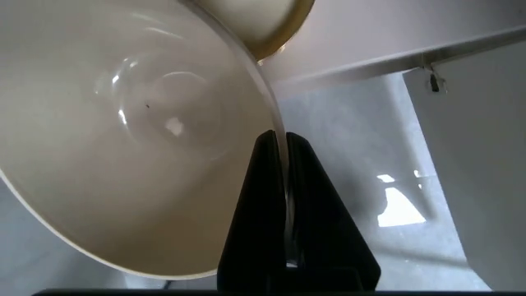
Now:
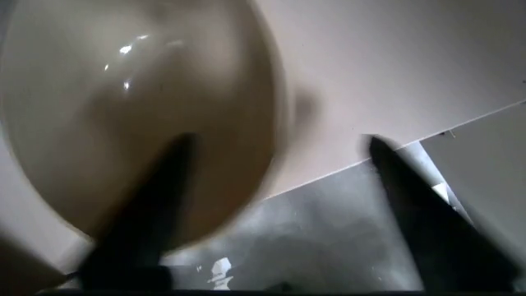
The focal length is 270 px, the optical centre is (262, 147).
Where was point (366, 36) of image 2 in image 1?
out of view
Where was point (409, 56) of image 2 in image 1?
out of view
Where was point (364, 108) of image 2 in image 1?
[378, 20]
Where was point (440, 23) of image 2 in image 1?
out of view
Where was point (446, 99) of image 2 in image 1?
[447, 22]
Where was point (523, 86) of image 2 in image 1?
[510, 21]
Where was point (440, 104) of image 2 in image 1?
[440, 26]
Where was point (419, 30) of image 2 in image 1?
out of view
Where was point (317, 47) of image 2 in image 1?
out of view
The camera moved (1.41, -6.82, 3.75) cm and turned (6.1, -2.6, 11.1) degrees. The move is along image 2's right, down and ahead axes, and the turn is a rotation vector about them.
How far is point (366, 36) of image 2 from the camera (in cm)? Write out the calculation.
In image 1: out of view, so can't triangulate
Depth by eye ≈ 16.9 cm
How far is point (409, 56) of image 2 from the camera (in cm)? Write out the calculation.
In image 1: out of view, so can't triangulate
Depth by eye ≈ 16.6 cm
